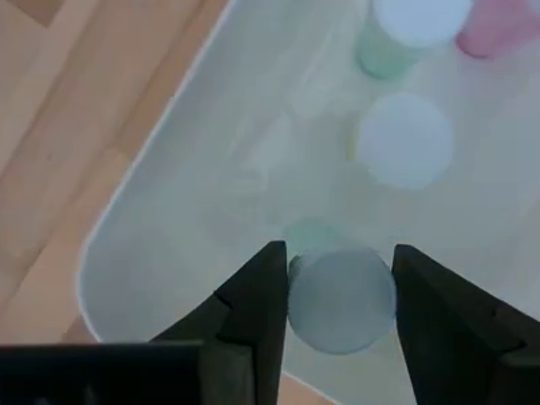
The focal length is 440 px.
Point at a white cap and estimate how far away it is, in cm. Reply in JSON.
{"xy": [341, 307], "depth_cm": 9.4}
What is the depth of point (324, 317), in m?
0.09
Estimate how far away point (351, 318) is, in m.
0.09
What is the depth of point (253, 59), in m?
0.18
